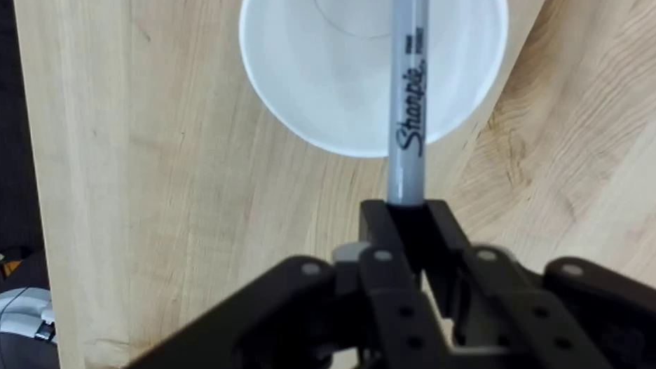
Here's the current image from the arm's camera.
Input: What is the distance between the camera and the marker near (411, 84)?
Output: Roughly 15.8 cm
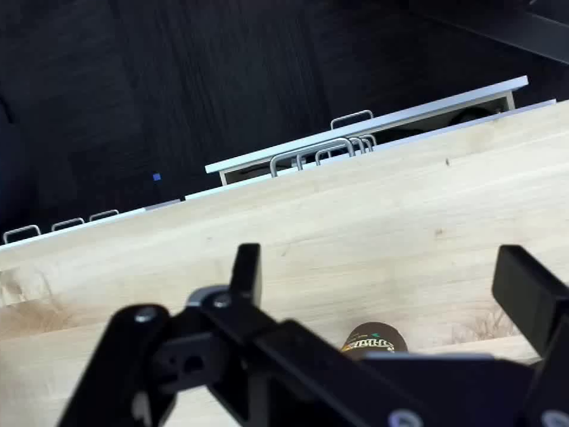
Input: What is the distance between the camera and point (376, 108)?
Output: Roughly 127.4 cm
